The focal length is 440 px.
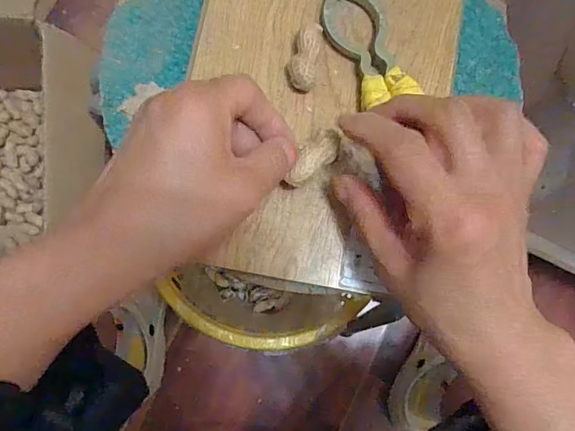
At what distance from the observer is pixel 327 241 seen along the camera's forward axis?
0.266 meters

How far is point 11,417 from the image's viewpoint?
0.285 meters

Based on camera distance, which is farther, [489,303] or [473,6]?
[473,6]

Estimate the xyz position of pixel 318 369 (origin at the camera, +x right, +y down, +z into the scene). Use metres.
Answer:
(0.048, 0.245, 0.705)

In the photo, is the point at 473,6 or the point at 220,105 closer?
the point at 220,105

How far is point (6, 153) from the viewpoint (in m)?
0.622

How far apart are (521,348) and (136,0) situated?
0.313 meters

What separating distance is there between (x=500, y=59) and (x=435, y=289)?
0.627 ft

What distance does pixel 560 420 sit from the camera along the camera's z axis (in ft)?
0.656

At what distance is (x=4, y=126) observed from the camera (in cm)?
62.6

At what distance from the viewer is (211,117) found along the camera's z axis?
0.199 m

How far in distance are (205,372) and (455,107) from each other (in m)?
0.605

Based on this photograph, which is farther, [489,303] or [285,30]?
[285,30]

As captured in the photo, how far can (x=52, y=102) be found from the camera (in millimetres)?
498

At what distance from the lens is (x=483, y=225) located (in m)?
0.190

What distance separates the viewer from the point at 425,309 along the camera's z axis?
0.683 ft

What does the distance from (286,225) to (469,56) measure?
0.174 metres

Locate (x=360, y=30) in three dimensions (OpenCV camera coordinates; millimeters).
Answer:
(47, -120, 288)

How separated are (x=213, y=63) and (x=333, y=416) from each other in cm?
59.9

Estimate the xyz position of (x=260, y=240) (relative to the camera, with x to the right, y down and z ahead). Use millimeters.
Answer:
(-16, 15, 264)

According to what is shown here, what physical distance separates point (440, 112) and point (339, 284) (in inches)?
4.34

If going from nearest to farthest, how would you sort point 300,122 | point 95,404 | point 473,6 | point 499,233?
point 499,233 → point 300,122 → point 473,6 → point 95,404

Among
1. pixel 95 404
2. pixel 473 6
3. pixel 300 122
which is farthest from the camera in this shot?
pixel 95 404
